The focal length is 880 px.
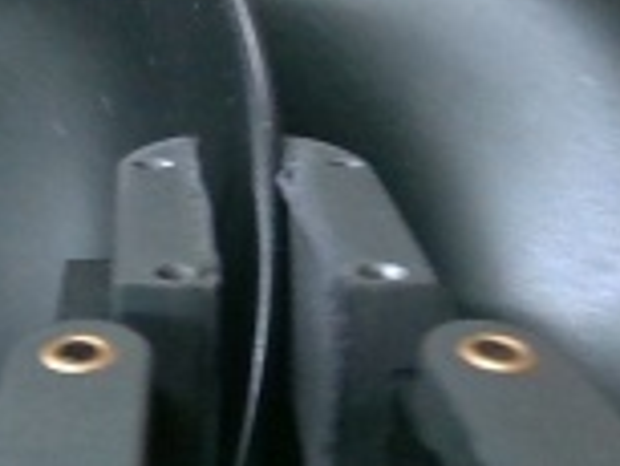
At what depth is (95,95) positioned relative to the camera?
170 millimetres

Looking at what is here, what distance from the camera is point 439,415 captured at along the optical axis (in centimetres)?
6.7

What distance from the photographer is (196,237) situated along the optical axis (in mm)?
82

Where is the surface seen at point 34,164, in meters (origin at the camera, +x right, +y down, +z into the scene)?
(-0.058, -0.014, 0.178)

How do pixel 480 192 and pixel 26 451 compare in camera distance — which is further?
pixel 480 192

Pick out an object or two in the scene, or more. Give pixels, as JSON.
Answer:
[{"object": "black plates", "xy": [605, 83]}]

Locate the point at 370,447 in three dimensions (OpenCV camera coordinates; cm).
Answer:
(0.5, 1.9, 8.0)

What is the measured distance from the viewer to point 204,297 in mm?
76

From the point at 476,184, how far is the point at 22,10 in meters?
0.102

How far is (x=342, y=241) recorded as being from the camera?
0.082m

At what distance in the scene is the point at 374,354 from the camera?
0.254 ft

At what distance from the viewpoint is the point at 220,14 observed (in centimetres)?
12.3

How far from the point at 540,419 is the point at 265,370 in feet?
0.118

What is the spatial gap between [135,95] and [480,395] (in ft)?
0.361

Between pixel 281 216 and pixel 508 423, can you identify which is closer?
pixel 508 423

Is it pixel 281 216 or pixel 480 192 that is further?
pixel 480 192

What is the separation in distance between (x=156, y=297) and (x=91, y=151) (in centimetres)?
10.3

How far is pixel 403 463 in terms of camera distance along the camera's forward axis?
0.076 metres
